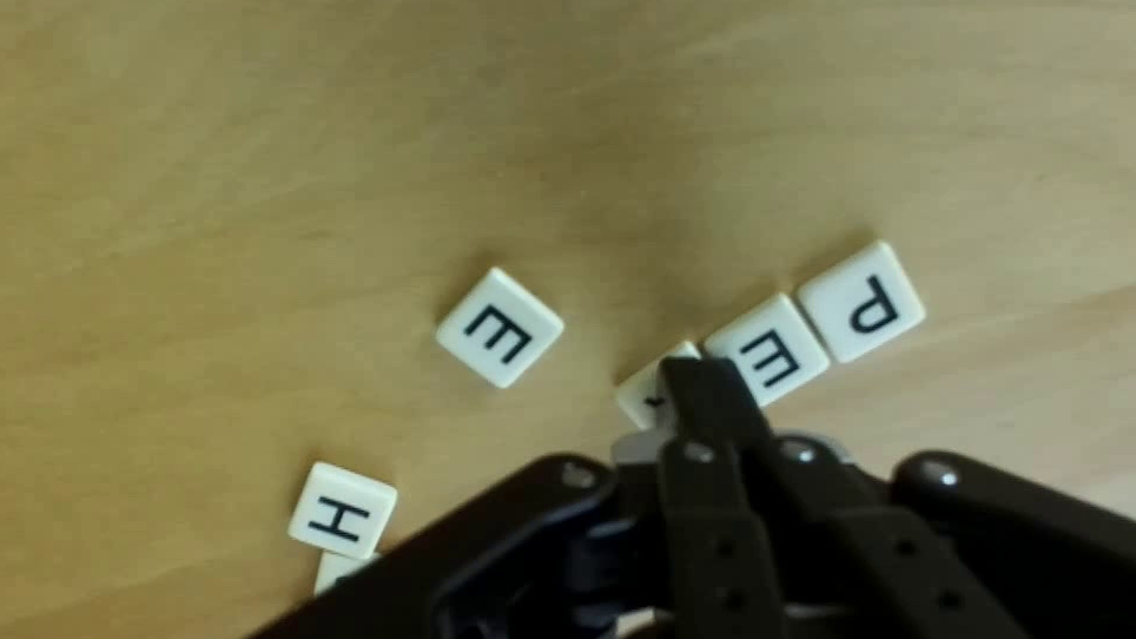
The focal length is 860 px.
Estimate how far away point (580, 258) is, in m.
0.166
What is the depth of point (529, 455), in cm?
18.4
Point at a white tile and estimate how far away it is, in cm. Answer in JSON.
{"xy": [859, 300], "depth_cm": 16.6}
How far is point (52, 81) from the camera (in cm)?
14.9
